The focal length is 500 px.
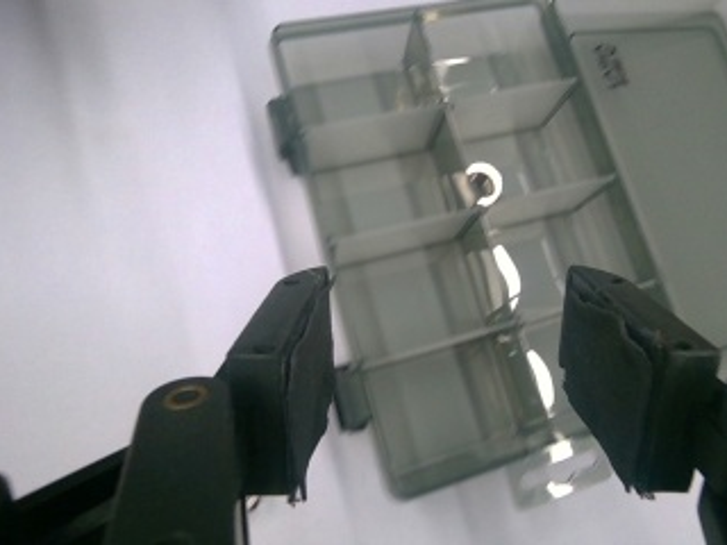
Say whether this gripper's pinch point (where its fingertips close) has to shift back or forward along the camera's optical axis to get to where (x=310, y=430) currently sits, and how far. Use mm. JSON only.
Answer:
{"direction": "back", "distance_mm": 30}

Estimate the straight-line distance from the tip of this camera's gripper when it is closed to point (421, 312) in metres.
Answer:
0.119

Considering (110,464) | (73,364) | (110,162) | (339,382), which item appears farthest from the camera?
(110,162)

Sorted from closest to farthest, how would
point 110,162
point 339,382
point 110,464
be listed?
point 110,464
point 339,382
point 110,162

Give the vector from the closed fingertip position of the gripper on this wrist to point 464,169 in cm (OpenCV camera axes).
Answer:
(2.5, -5.1, 9.7)

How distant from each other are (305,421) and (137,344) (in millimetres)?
165

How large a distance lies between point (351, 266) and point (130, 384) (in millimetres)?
106

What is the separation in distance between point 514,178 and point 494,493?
0.496 ft

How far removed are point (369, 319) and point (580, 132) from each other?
144mm

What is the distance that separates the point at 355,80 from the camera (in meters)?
0.253

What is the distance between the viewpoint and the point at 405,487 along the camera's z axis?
0.587ft

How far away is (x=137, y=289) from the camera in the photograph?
0.224m

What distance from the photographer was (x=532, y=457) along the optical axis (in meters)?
0.178

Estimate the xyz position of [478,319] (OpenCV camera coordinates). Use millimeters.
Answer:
(54, 22, 230)

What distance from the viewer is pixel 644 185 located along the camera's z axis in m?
0.241

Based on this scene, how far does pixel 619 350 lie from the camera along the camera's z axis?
0.076 meters

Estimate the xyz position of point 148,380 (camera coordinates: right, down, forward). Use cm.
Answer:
(-9.0, 4.6, 21.6)

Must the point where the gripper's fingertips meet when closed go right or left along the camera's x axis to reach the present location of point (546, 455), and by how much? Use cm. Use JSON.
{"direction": "right", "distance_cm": 5.0}

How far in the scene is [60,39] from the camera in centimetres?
24.7

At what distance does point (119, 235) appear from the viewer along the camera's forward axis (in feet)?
0.751

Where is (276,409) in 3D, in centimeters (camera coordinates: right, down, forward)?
(-1.2, 2.0, 7.1)

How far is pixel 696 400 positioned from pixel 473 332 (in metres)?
0.122

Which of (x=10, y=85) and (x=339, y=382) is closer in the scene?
(x=339, y=382)

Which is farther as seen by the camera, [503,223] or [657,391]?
[503,223]

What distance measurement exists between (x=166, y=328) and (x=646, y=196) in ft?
0.781

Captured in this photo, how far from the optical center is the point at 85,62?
246mm

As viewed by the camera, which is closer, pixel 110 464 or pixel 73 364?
pixel 110 464
